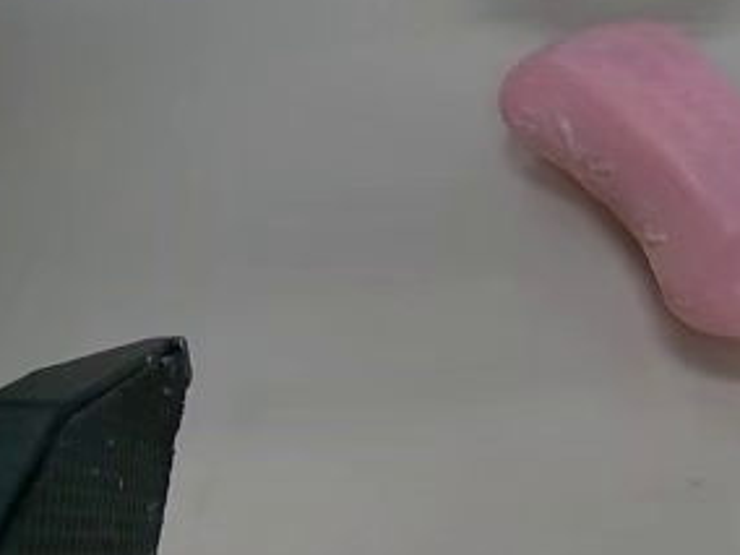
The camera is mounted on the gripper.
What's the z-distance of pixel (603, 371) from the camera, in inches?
7.1 in.
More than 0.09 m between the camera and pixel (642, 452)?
Yes.
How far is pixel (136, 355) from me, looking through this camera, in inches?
3.7 in.
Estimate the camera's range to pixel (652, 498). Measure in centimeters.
15.7 cm.
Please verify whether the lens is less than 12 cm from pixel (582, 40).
No.
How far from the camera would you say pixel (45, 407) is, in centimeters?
7.7 cm.
